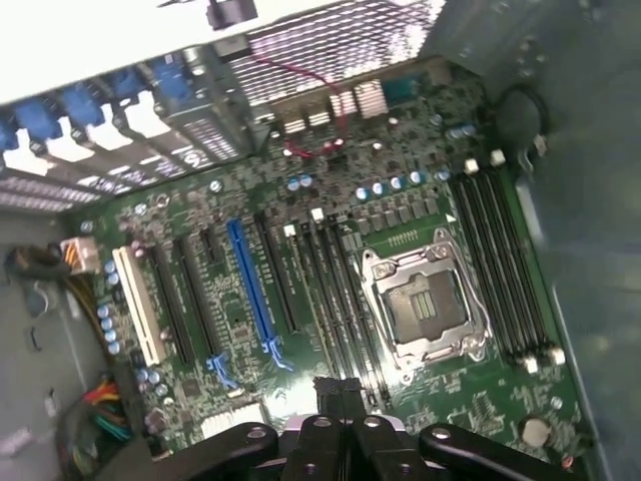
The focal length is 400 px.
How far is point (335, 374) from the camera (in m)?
0.288
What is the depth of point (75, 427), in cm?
22.7
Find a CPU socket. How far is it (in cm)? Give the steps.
Location: (431, 316)
Edge pixels: (411, 251), (441, 360)
Size in the image = √((441 − 411)² + (360 − 251)²) = 113 px
Actual size ≈ 8.3 cm
Depth = focal length × actual size ÷ size in the image = 400 × 8.3 ÷ 113 = 29.4 cm
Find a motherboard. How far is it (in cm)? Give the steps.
Location: (373, 261)
Edge pixels: (133, 372), (532, 252)
Size in the image = √((532 − 133)² + (372 − 252)²) = 417 px
Actual size ≈ 30.9 cm
Depth = focal length × actual size ÷ size in the image = 400 × 30.9 ÷ 417 = 29.6 cm
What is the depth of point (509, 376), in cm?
29.2
